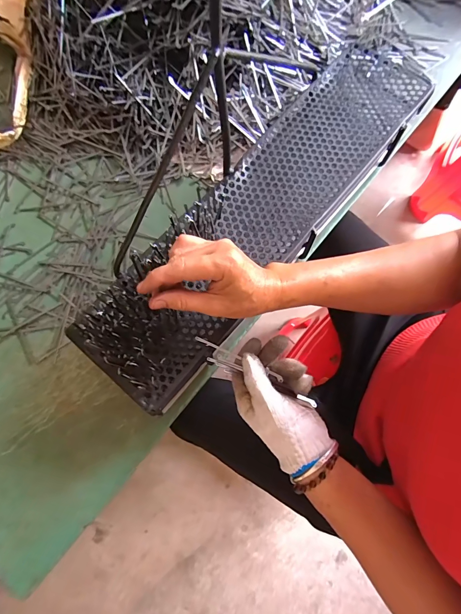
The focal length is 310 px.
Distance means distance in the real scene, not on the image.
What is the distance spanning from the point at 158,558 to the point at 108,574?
146 millimetres

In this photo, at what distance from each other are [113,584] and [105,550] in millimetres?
91

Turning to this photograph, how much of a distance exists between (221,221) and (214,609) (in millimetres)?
1077

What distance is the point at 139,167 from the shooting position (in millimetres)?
526

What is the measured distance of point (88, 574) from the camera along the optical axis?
0.864 m

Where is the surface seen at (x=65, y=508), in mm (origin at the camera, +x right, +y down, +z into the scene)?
(-209, 256, 384)

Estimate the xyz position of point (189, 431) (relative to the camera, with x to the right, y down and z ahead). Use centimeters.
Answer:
(-7.1, 21.5, 53.1)

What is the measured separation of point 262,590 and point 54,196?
3.708 ft

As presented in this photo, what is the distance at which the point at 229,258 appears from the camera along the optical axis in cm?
26.6

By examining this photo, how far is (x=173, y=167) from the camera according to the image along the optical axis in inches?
20.96

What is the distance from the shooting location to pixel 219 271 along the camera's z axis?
0.266 metres

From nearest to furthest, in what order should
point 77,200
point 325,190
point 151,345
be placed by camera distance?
point 151,345, point 325,190, point 77,200

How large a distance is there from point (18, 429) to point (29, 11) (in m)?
0.684

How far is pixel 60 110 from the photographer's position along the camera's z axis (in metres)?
0.558

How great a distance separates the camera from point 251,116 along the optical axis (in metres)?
0.546

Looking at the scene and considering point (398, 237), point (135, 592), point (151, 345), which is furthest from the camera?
point (398, 237)

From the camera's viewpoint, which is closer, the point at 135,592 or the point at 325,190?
the point at 325,190

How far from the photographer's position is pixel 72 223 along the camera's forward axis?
505mm

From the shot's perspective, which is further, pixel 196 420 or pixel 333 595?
pixel 333 595

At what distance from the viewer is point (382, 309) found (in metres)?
0.352

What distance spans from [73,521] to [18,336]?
26.2cm

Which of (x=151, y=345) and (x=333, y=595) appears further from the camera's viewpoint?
(x=333, y=595)

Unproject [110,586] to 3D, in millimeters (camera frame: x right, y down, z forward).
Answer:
(-345, 804, 862)
